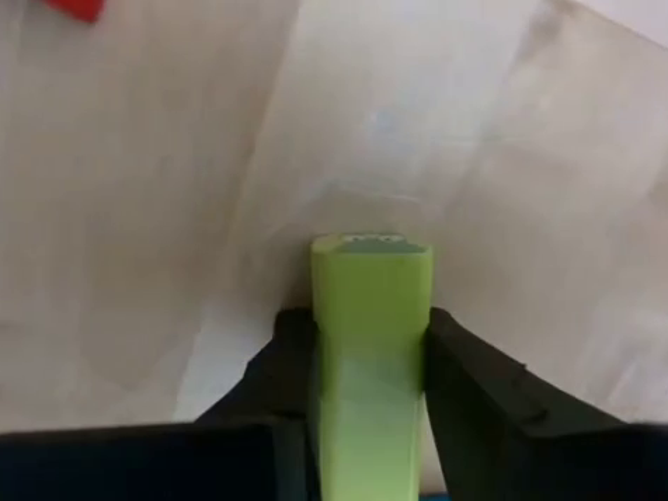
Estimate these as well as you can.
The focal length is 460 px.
the spot at 174,237 depth:
9.2 cm.
viewer distance to the lime-green block at pixel 369,347:
9.0 cm.
sensor-to-spot at 174,108 distance:
8.5 cm.
distance from camera to the spot at 331,411:
9.2 cm.
camera depth of the spot at 446,357:
8.3 cm.
range to the spot at 649,472:
3.9 cm.
measured depth of the spot at 578,143:
10.0 cm.
